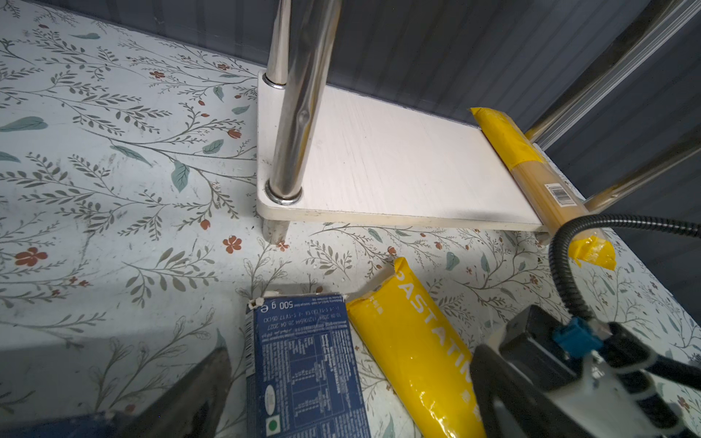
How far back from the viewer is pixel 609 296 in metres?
0.419

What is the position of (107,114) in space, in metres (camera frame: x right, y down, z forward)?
(-0.254, -0.103, 0.257)

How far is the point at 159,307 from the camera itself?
0.600 ft

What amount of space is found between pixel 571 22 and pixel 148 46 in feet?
2.589

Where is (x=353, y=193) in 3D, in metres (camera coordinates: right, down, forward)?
(0.003, -0.022, 0.232)

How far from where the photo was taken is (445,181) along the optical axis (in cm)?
30.0

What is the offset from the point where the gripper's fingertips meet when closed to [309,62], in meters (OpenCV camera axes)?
(-0.021, -0.124, 0.029)

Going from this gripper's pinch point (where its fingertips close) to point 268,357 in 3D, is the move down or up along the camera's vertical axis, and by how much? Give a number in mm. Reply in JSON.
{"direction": "down", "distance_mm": 35}

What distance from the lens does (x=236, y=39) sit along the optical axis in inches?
16.68

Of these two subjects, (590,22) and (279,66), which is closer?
(279,66)

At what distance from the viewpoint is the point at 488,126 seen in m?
0.422

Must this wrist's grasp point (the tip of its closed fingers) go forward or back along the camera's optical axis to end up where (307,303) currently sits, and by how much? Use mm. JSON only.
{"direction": "forward", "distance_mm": 94}

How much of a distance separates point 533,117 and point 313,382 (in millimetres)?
870

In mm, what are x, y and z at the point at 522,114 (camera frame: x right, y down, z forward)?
(488, -278, 695)

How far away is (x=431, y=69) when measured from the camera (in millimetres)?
537

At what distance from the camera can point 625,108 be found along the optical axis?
2.035ft

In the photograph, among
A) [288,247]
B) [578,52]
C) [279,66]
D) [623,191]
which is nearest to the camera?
[288,247]

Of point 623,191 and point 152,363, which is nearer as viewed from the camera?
point 152,363

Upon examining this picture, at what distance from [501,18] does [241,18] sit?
492 millimetres

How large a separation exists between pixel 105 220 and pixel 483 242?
0.441 meters

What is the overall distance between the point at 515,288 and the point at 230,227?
1.214 ft

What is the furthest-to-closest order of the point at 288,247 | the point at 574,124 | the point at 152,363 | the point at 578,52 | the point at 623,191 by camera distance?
the point at 574,124
the point at 578,52
the point at 623,191
the point at 288,247
the point at 152,363

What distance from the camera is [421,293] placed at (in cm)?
23.5

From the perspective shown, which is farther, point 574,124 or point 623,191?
point 574,124

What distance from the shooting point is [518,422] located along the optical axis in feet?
0.230

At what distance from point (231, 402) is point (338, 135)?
0.791 ft

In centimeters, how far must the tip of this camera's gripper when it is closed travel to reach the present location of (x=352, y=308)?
12.0
